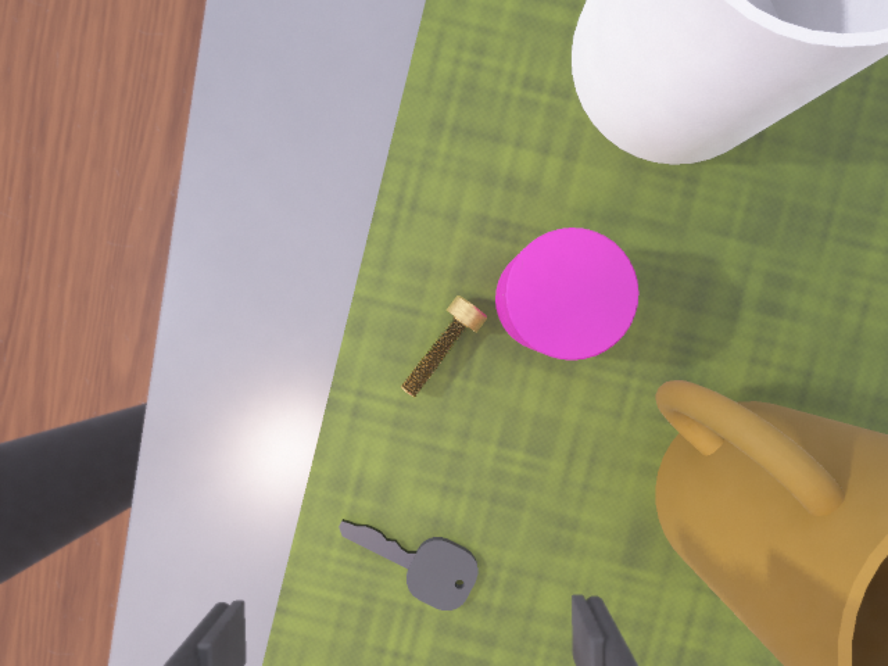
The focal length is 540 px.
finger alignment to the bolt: right by 0.5 cm and up by 5.0 cm
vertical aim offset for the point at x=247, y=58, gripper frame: up by 16.8 cm
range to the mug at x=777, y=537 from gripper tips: 10.5 cm
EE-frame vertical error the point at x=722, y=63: up by 12.7 cm
